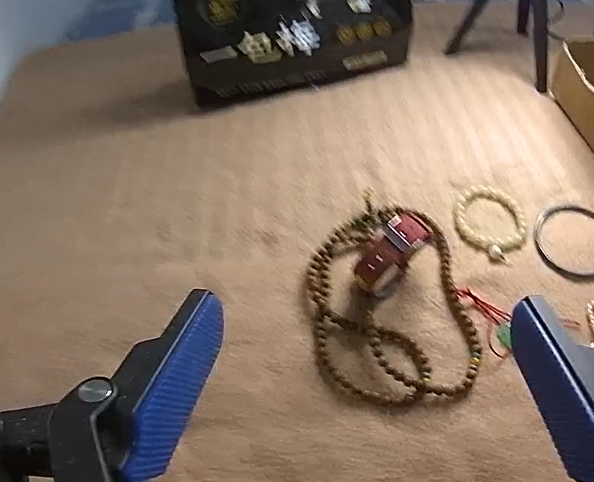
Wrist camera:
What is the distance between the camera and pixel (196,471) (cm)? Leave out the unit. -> 24.3
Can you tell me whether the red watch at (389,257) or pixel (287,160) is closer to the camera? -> red watch at (389,257)
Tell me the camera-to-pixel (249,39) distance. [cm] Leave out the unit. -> 39.9
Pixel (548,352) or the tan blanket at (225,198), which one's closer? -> pixel (548,352)
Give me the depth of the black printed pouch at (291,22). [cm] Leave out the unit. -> 40.3
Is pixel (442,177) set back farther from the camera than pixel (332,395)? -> Yes.
